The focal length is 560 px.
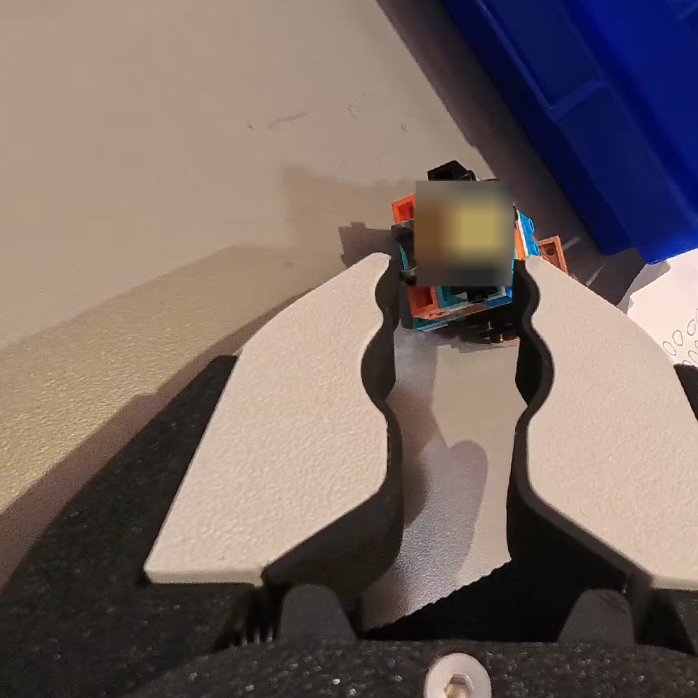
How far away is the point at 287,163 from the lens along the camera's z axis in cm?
16.3

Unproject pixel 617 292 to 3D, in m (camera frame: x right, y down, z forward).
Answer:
(0.111, -0.024, 0.212)

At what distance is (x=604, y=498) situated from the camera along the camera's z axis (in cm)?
6.9

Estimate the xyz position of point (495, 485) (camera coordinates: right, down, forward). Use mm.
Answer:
(44, 39, 163)

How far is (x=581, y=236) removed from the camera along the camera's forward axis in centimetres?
21.3

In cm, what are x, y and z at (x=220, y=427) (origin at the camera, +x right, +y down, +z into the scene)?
(-1.7, 1.1, 8.7)

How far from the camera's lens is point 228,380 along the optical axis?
0.312 feet

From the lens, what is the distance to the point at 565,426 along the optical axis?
7.9 cm

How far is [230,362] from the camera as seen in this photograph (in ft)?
0.324

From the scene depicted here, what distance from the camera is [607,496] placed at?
0.069 m

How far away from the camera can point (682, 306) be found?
0.601 feet

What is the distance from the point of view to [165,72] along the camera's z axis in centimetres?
15.5
